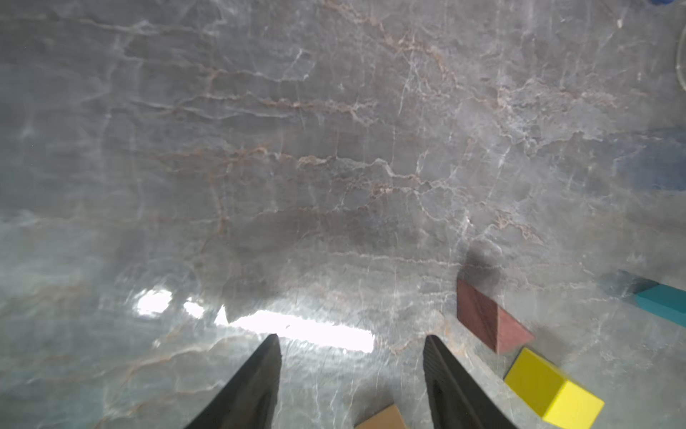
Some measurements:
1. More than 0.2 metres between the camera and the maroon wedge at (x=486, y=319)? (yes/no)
no
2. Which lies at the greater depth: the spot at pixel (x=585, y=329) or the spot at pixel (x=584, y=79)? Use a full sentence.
Of the spot at pixel (x=585, y=329) and the spot at pixel (x=584, y=79), the more distant from the viewpoint is the spot at pixel (x=585, y=329).
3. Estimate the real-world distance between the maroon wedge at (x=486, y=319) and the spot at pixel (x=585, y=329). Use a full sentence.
The real-world distance between the maroon wedge at (x=486, y=319) and the spot at pixel (x=585, y=329) is approximately 0.145 metres.
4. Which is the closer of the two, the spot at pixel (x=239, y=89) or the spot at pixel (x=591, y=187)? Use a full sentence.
Comparing the spot at pixel (x=239, y=89) with the spot at pixel (x=591, y=187), the nearer to the camera is the spot at pixel (x=239, y=89).
